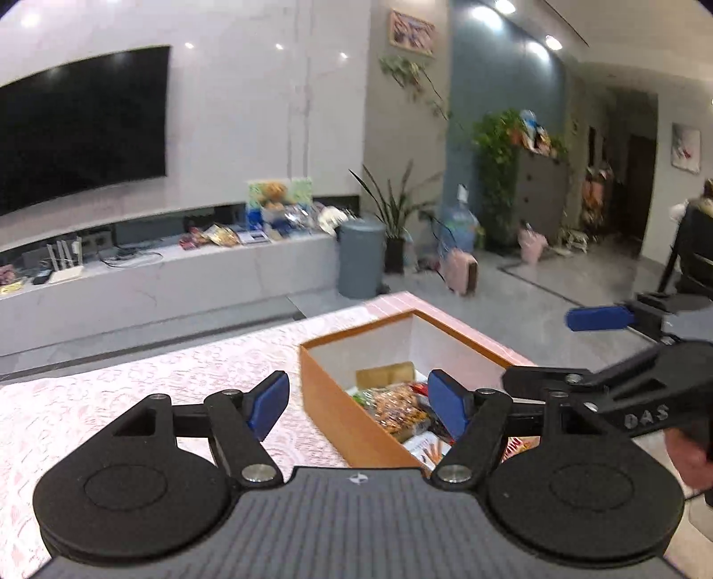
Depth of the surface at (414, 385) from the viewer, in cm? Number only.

46

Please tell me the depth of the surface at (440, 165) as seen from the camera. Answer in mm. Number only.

2311

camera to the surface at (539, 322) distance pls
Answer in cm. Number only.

161

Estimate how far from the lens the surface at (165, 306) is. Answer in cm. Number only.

143

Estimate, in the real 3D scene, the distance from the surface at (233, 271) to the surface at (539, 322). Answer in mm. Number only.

1623

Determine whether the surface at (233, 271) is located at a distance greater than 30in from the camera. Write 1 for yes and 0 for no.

1

